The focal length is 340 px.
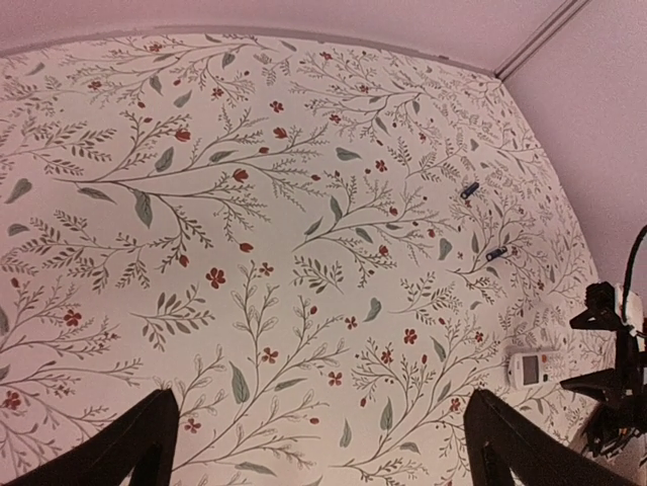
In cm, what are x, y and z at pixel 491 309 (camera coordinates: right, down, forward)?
(21.6, 9.0, 39.4)

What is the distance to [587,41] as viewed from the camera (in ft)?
1.70

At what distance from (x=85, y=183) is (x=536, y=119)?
2.870 ft

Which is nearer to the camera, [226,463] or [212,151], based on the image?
[226,463]

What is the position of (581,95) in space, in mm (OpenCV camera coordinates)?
(582, -317, 573)

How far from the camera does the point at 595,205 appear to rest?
591 mm

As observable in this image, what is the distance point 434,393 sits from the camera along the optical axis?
1.048 ft

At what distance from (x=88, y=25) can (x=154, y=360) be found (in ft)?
1.36

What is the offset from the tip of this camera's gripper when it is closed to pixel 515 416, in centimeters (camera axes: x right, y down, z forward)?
(5.1, -0.6, -2.0)

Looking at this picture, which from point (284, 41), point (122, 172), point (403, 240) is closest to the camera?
point (122, 172)

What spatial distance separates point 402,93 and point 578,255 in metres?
0.46

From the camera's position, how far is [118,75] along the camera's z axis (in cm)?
31.4

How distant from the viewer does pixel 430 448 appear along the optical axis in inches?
11.57

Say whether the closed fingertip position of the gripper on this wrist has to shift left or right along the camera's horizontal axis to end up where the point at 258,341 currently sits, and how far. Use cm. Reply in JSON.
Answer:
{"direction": "left", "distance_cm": 5.2}

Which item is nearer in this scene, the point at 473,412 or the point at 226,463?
the point at 473,412

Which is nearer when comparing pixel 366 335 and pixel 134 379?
pixel 134 379

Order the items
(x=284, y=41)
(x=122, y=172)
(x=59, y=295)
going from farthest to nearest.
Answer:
(x=284, y=41) → (x=122, y=172) → (x=59, y=295)

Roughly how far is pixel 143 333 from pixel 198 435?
0.09 metres

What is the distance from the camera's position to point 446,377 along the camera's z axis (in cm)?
33.2

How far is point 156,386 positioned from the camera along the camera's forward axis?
23.0cm

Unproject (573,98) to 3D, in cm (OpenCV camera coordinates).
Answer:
(57.1, -31.4, 59.2)

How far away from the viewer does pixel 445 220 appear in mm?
415

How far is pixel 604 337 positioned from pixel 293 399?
0.63 m

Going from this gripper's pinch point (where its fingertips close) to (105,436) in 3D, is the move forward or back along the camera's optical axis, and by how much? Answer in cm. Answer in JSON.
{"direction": "back", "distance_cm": 3.1}

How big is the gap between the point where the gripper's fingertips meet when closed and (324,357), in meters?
0.21

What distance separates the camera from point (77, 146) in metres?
0.27

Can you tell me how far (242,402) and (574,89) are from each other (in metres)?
0.85
